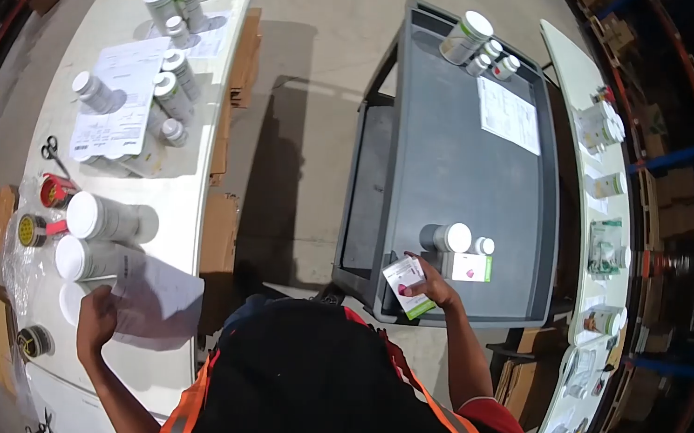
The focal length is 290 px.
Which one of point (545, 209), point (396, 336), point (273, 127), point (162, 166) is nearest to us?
point (162, 166)

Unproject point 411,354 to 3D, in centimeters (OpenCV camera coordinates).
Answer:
(38.1, 76.9, 145.8)

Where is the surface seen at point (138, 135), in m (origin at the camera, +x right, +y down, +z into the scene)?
(-0.406, -0.162, 0.439)

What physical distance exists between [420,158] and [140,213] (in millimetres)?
760

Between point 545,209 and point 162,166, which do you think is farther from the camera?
point 545,209

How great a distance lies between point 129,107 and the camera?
1.422 ft

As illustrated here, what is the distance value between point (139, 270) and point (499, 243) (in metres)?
0.956

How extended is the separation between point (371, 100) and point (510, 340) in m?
1.666

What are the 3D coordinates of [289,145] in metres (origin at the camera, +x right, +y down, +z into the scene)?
(-0.284, -0.361, 1.396)

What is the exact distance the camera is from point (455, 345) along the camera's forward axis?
49.4 cm

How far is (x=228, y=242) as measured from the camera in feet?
3.178

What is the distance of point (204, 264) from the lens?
2.927 feet

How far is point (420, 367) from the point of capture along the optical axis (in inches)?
55.53

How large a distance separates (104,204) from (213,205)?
1.559ft

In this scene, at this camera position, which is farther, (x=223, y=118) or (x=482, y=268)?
(x=223, y=118)

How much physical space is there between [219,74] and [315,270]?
1.001 metres

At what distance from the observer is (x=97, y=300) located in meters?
0.307

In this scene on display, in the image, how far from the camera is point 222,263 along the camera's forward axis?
937mm

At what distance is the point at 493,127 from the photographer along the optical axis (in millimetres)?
823

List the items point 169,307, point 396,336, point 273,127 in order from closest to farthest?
point 169,307, point 273,127, point 396,336

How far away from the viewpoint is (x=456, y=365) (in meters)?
0.470

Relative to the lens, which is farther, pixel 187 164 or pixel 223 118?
pixel 223 118

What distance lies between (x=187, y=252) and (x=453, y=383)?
655 mm
